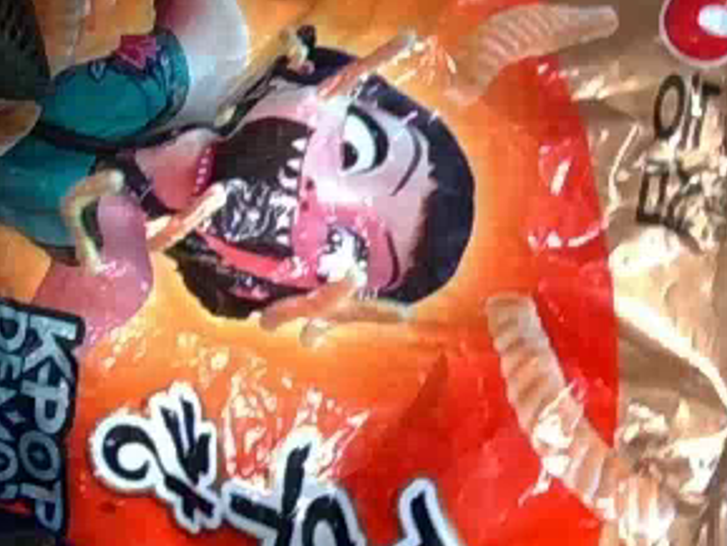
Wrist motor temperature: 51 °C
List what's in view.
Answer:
A glossy printed package fills the view, showing a cartoon character with an open mouth, ridged snack pieces, and Korean and English lettering.
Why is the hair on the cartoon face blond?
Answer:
It isn't; the hair is black.
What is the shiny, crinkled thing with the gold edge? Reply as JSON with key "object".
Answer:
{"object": "snack bag"}
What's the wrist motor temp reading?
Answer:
The wrist motor temperature reads 51 °C.
Can you measure the spot at (x=177, y=195) to the spot at (x=199, y=23)? In centimeters, please. Format: JSON
Answer:
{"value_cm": 3.9}
Measure the straight-line distance from the orange-red snack bag at (x=345, y=368) to the spot at (x=169, y=99). In centimeters, please. Format: JSON
Answer:
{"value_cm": 6.5}
between the spot at (x=169, y=232) and the spot at (x=685, y=154) which is further from camera
Format: JSON
Answer:
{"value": "spot at (x=169, y=232)"}
